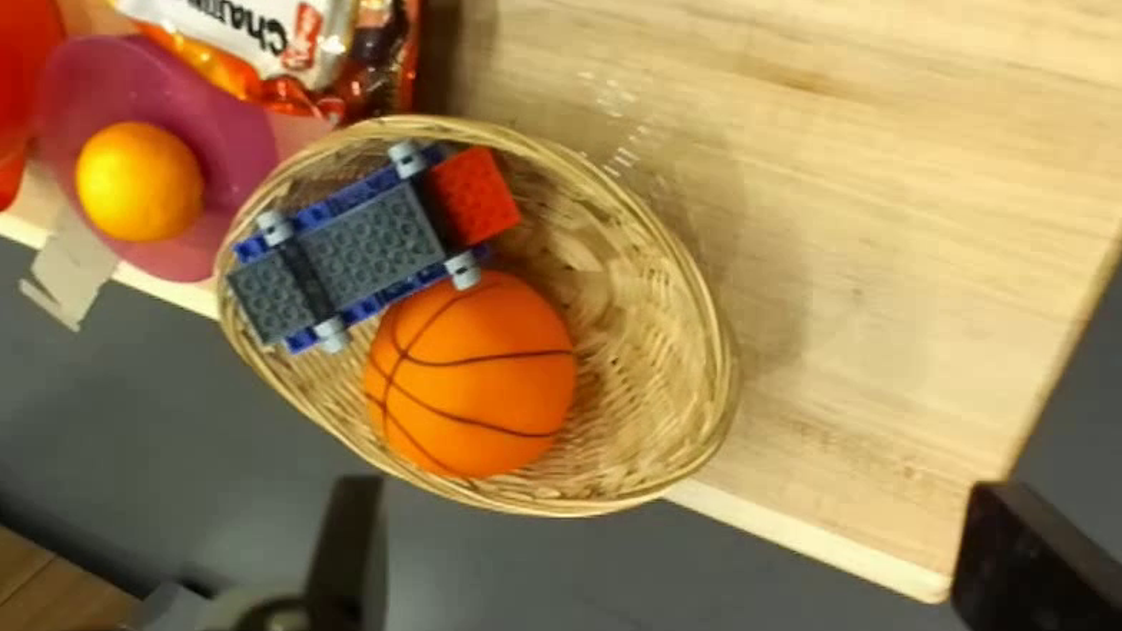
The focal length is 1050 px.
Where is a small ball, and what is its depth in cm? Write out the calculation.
Position in the image: (472, 372)
Opposite edges: (371, 415), (573, 343)
Span in the image = sqrt((573 - 371)^2 + (415 - 343)^2) = 214 px
Real span ≈ 8.5 cm
Distance from the camera = focal length * real span / span in the image = 1050 * 8.5 / 214 = 41.7 cm
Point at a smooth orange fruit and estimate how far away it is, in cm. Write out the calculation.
Position in the image: (136, 181)
Opposite edges: (73, 182), (203, 182)
Span in the image = 203 - 73 = 130 px
Real span ≈ 5.7 cm
Distance from the camera = focal length * real span / span in the image = 1050 * 5.7 / 130 = 46.0 cm
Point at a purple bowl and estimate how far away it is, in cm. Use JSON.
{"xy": [229, 138], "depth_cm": 46.9}
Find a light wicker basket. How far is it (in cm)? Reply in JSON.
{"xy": [637, 356], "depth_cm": 43.3}
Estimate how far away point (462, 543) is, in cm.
195.8
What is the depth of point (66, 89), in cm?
47.4
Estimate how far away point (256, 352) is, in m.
0.475
